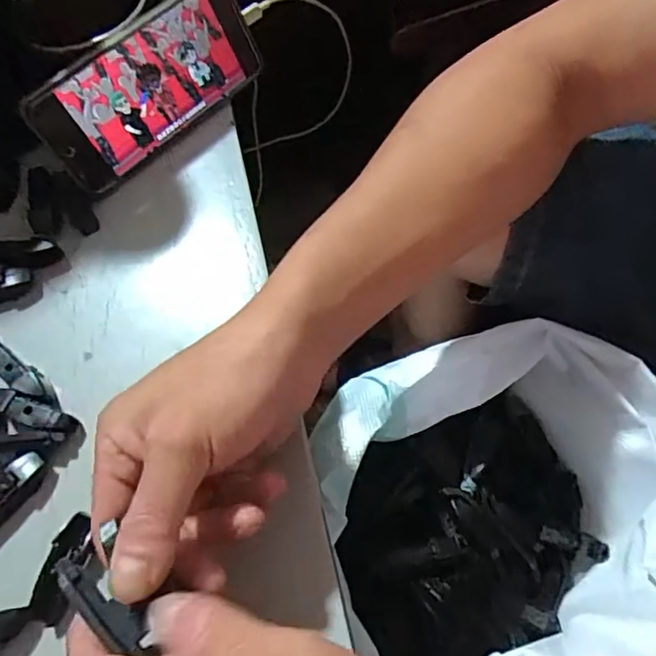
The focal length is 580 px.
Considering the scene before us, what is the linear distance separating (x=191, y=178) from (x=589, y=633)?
1.339 ft

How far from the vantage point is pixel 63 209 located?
39.4 cm

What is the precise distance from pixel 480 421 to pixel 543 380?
0.067 metres

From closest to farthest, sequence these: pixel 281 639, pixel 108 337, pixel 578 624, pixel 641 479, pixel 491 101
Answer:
pixel 281 639
pixel 491 101
pixel 108 337
pixel 578 624
pixel 641 479

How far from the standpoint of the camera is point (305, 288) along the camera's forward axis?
10.99 inches

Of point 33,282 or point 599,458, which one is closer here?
point 33,282

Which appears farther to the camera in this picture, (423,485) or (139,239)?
(423,485)

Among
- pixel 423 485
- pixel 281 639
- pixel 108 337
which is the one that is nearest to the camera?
pixel 281 639

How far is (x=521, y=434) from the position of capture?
0.518 meters

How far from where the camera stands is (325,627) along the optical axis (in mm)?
286

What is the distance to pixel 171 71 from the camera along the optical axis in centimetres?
39.1

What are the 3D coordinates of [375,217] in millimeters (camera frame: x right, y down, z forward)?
(25, -58, 301)

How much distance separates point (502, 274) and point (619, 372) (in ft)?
0.397

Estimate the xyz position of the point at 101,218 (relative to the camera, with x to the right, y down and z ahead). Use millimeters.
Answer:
(-153, -74, 395)

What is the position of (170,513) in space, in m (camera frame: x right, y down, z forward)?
(-0.062, 0.074, 0.236)

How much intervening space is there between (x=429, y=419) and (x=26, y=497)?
0.280 metres

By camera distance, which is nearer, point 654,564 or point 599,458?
point 654,564

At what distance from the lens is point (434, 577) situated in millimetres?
463

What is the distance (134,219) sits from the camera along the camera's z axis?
395 millimetres

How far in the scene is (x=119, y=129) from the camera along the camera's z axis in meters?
0.388

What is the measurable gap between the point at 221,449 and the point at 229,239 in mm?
185

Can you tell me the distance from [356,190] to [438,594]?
329 millimetres

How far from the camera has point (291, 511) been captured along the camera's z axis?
12.15 inches
